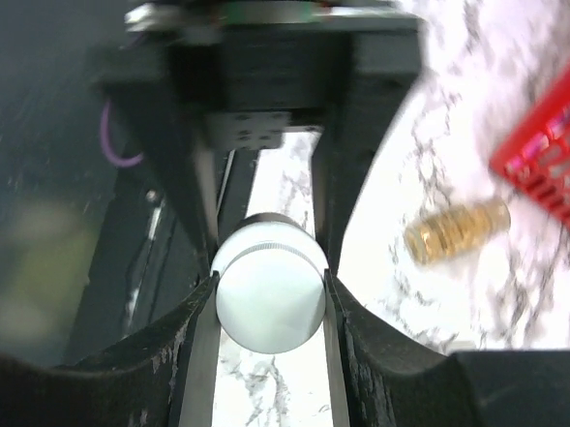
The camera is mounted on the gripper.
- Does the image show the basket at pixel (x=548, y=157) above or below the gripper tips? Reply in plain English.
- In the image, the basket at pixel (x=548, y=157) is above the gripper tips.
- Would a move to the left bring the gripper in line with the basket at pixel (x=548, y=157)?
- No.
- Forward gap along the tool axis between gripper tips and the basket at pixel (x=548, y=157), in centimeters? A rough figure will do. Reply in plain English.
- Depth-wise, along the approach, the basket at pixel (x=548, y=157) lies in front of the fingers by 19 cm.
